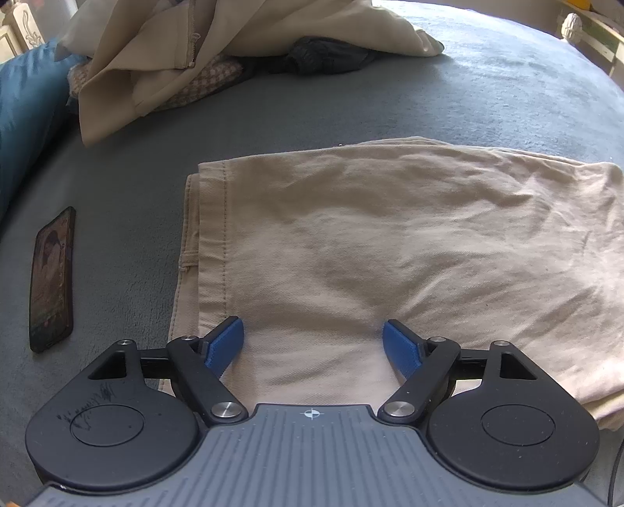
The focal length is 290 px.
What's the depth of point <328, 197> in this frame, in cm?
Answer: 17.8 cm
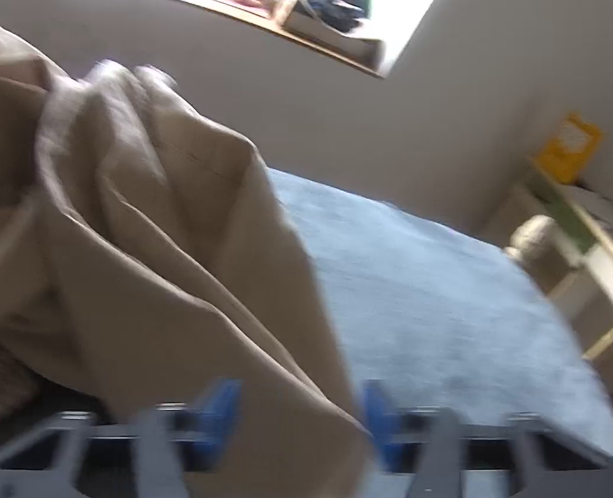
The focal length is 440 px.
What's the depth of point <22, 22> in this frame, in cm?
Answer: 101.9 cm
